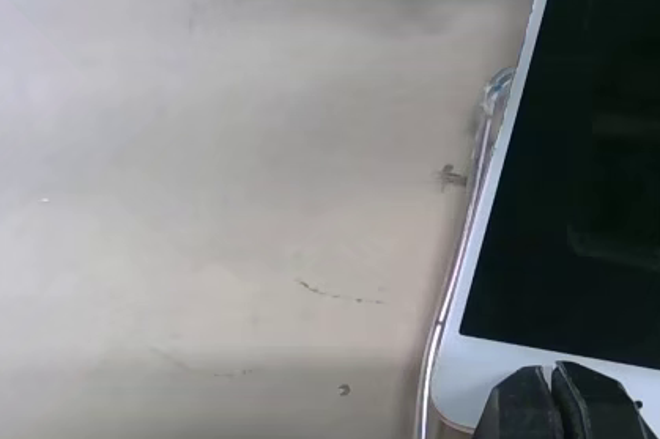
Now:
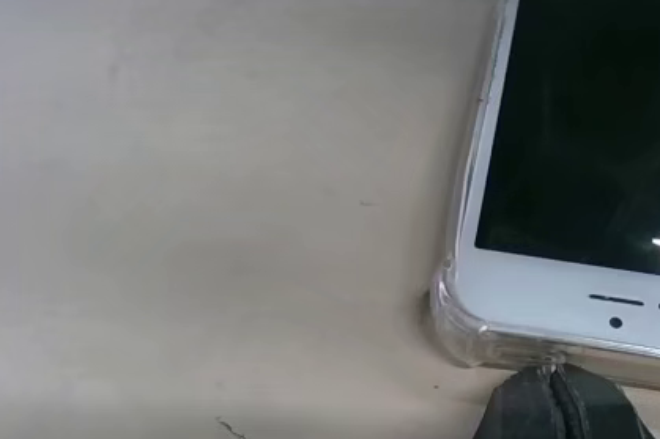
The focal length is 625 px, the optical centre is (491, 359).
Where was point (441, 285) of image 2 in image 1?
moved
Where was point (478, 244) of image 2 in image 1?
moved
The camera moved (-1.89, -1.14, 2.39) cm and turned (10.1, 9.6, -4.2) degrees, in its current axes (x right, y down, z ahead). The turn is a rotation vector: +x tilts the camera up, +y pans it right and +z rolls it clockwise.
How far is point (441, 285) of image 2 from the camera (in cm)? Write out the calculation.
Match in image 1: it moved, so can't triangulate
Depth by eye: about 10.5 cm
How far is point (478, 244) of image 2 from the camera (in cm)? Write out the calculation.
Match in image 1: it moved, so can't triangulate
Depth by eye: about 10.9 cm
